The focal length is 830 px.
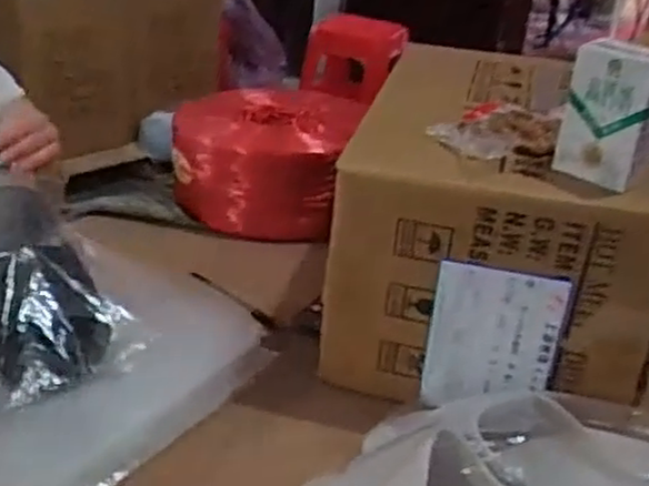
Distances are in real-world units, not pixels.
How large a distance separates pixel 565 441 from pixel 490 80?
1.364 ft

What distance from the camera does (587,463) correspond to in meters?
0.559

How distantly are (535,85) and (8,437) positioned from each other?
606 millimetres

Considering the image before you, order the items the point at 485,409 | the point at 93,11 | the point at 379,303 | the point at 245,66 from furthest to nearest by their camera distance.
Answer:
the point at 245,66, the point at 93,11, the point at 379,303, the point at 485,409

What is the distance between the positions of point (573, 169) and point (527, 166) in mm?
39

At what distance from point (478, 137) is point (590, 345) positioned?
20.3 centimetres

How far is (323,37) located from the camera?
7.842 ft

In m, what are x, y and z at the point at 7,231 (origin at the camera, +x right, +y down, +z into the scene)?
(-0.319, -0.012, 0.818)

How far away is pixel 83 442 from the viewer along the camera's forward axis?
2.226 ft

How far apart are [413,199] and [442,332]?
0.125 m

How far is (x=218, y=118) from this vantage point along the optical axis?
1.071 meters

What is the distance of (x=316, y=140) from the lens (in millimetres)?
1012

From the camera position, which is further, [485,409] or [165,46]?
[165,46]

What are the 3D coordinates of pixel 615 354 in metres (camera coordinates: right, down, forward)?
(0.238, 0.092, 0.688)

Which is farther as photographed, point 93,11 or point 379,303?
point 93,11

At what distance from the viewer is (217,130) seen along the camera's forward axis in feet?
3.423

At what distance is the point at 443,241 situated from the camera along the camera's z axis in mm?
674

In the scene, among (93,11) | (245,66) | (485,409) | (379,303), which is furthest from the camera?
(245,66)

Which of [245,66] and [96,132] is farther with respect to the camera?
[245,66]

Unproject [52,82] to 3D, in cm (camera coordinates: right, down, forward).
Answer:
(-72.4, -42.8, 217.2)

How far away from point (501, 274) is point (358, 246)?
12.0 cm

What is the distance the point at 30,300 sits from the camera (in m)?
0.746

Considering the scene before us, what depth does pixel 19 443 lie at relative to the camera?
0.671m
